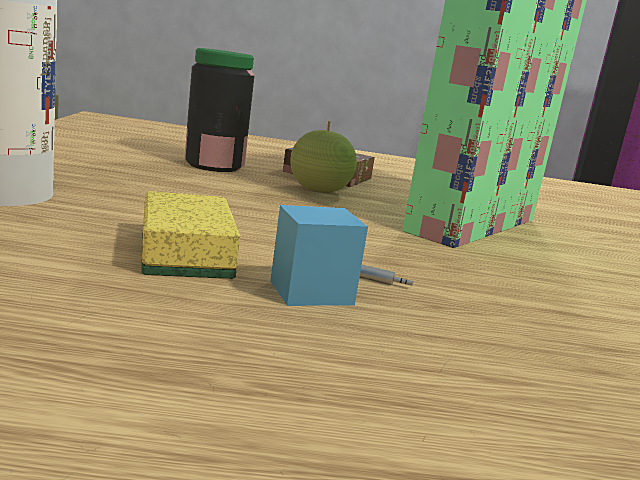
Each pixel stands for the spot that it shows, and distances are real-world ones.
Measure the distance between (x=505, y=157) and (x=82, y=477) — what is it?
18.66 inches

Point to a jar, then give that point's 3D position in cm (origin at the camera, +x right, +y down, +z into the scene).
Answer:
(219, 110), at (-10.7, -13.7, 69.9)

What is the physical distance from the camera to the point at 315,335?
0.365m

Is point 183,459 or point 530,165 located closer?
point 183,459

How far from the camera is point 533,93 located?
23.94 inches

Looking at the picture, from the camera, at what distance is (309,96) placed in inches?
144.46

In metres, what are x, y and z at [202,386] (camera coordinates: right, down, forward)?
(-0.053, 0.066, 0.298)

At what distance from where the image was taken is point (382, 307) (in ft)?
1.371

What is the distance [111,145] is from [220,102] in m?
0.168

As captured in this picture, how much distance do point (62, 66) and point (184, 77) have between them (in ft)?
2.503

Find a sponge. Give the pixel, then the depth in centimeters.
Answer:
(189, 236), 41.1 centimeters

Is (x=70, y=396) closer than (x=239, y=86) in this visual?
Yes

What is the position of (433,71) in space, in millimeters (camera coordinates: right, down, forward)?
(96, -142, 555)

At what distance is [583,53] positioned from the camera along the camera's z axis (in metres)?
3.348

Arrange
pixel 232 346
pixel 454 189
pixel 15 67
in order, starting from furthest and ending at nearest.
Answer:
1. pixel 454 189
2. pixel 15 67
3. pixel 232 346

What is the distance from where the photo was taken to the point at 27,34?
477 mm

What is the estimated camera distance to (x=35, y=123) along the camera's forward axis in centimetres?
50.2

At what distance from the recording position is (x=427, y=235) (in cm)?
58.2

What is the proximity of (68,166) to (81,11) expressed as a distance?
355.3 centimetres
